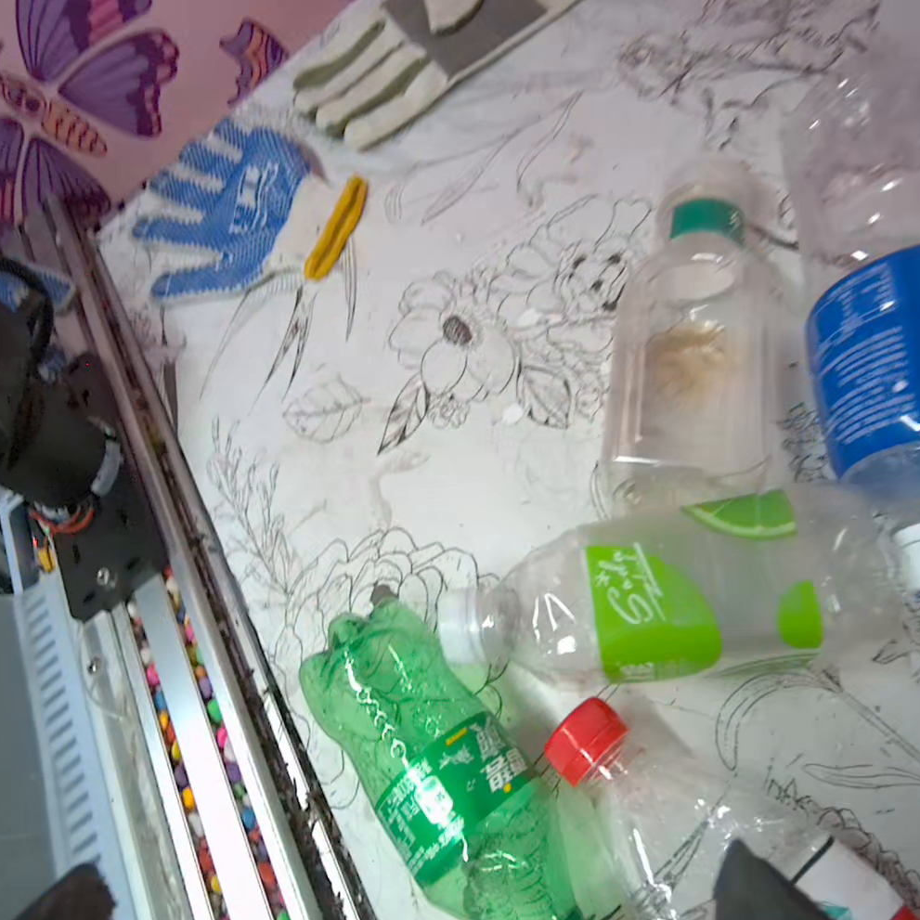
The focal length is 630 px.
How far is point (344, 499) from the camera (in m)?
0.360
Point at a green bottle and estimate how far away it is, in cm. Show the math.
Location: (455, 795)
Edges: (402, 855), (530, 773)
Span in pixels = sqrt((530 - 402)^2 + (855 - 773)^2) = 152 px
True span: about 5.6 cm
Distance = focal length * true span / span in pixels = 630 * 5.6 / 152 = 23.2 cm
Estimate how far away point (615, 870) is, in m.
0.254
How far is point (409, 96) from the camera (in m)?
0.438
